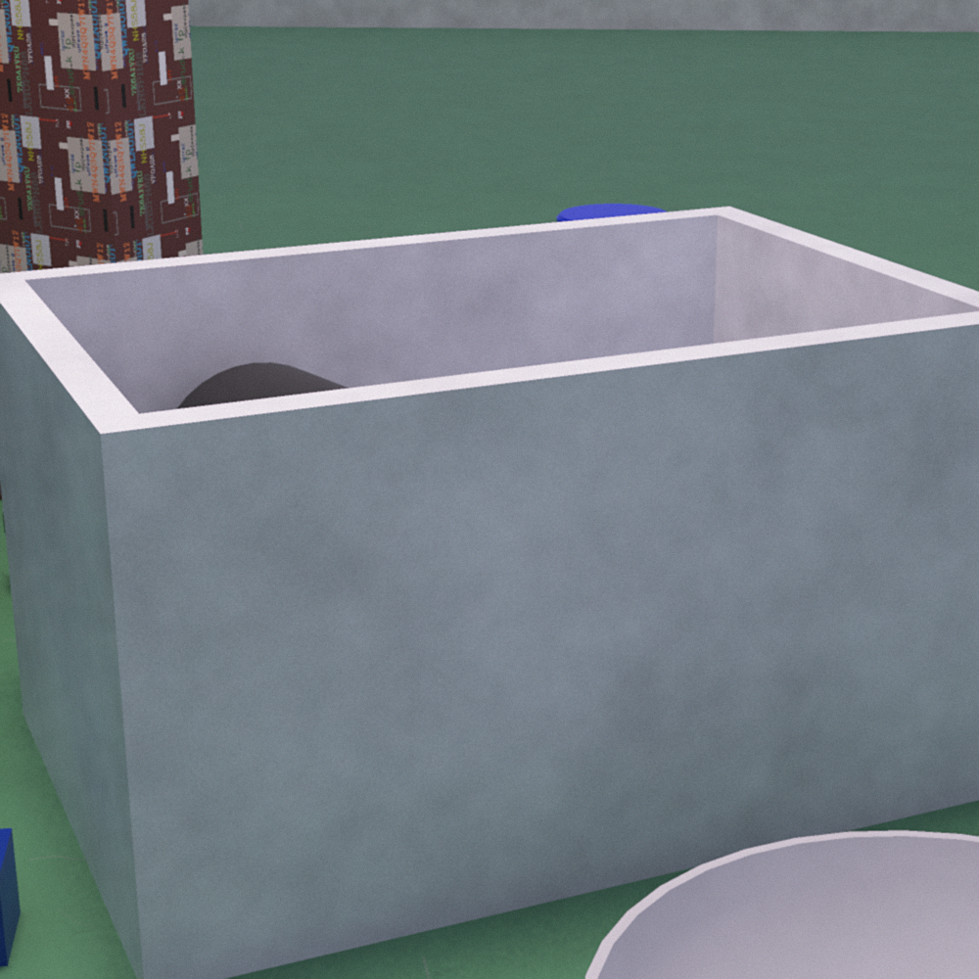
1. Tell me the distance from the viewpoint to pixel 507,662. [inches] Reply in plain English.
Estimated at 21.9 in.
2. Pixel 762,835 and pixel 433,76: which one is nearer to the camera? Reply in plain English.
That would be pixel 762,835.
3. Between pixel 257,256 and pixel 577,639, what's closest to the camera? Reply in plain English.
Going with pixel 577,639.
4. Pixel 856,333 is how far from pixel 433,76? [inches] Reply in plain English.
That's roughly 80.4 in.
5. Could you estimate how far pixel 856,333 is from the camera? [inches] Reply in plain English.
About 22.7 in from the camera.
